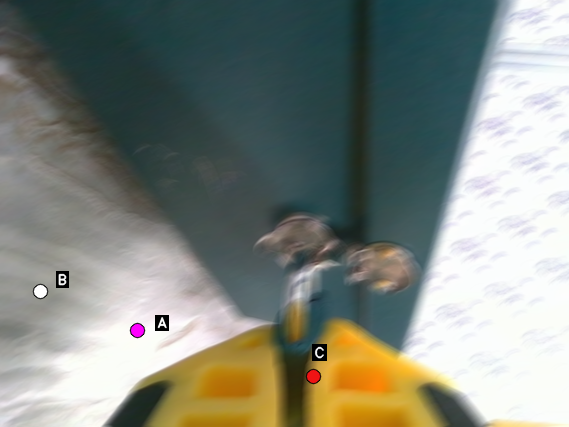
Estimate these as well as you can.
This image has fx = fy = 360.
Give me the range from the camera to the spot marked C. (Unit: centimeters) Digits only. 6
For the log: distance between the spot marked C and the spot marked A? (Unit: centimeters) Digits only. 9
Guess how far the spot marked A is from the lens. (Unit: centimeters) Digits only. 13
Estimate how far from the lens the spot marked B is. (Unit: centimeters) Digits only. 9
